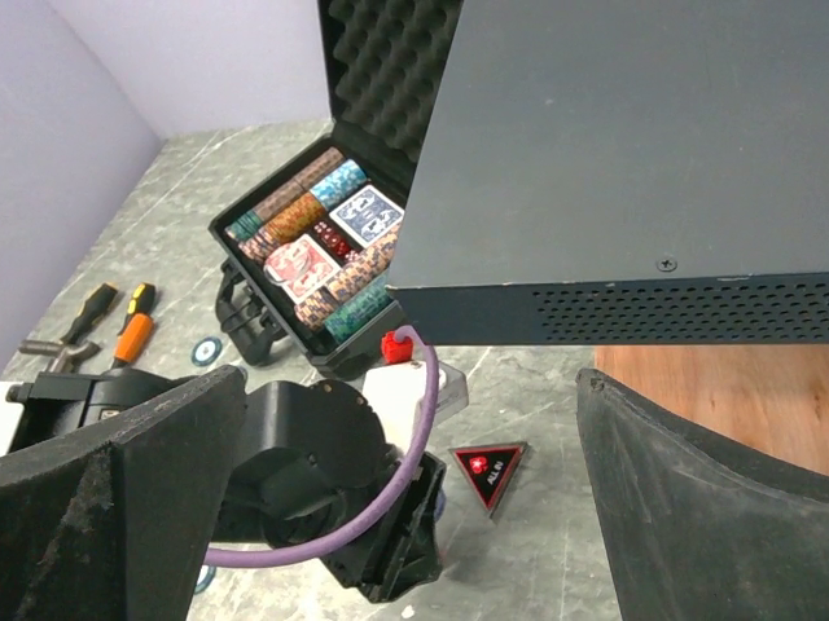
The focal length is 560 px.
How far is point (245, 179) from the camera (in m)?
0.861
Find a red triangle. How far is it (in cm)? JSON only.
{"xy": [488, 462], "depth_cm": 48.0}
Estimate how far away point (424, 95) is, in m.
0.598
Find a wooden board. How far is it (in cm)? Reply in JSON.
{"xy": [808, 401], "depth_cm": 42.1}
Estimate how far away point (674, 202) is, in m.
0.192
